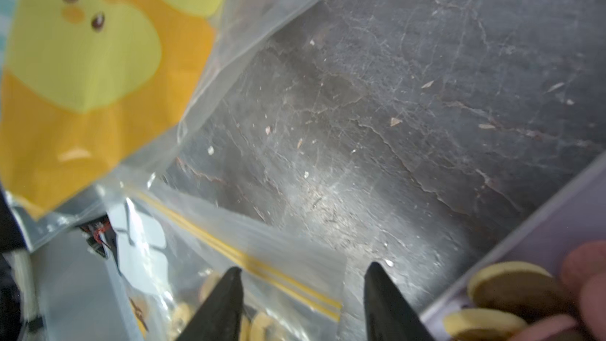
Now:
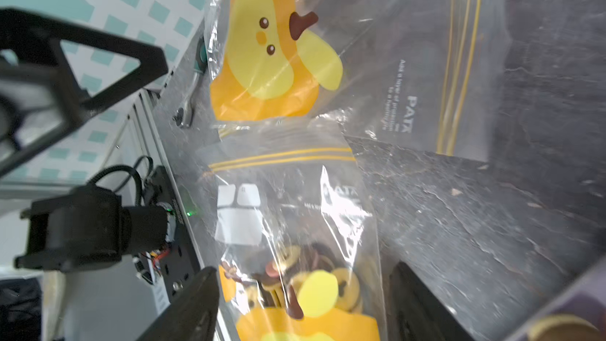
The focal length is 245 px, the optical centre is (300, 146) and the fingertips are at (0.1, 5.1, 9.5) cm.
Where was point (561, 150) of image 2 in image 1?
[525, 47]
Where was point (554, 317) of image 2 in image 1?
[499, 265]
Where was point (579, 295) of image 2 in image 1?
[532, 234]
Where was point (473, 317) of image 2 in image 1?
[411, 269]
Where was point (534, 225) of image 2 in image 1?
[485, 152]
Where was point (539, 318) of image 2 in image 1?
[482, 268]
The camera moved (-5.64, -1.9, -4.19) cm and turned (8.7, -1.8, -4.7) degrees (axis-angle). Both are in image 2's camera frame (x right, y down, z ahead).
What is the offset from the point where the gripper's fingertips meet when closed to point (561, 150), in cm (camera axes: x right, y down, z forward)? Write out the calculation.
Same point in image 1: (525, 47)
Lens distortion: small, but non-square pixels can throw off triangulation
Estimated depth ≈ 15.3 cm
Right of the camera = (x − centre x) × depth / focal length = (561 − 300) × 15.3 / 245 = 16.3 cm
Down from the camera = (y − centre y) × depth / focal length = (150 − 146) × 15.3 / 245 = 0.2 cm
Offset = (right, down, depth) − fingertips = (16.3, 0.2, 15.3) − (0.1, 5.1, 9.5) = (16.2, -4.9, 5.8) cm
If I closed now, would that point be between the fingertips? no
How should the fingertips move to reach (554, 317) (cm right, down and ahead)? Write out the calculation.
Same point in image 1: (499, 265)
Lens distortion: small
Corrected for the turn = (499, 265) rotated by (-8.7, 1.8, 4.7) degrees = (520, 338)
Parallax in x = 520 − 554 = -34 px
Pixels from centre = 520 − 300 = 220 px
Depth = (focal length × move right − pixels from centre × move ahead) / parallax = (245 × (-5.64) − 220 × (-4.19)) / (-34) = (-1381.8 − (-921.8)) / (-34) = -460 / (-34) = 13.5 cm
Right of the camera ≈ 14.0 cm
Down from the camera ≈ 8.8 cm
Offset = (right, down, depth) − fingertips = (14.0, 8.8, 13.5) − (0.1, 5.1, 9.5) = (13.9, 3.7, 4.0) cm
If I closed now, would that point be between the fingertips? no
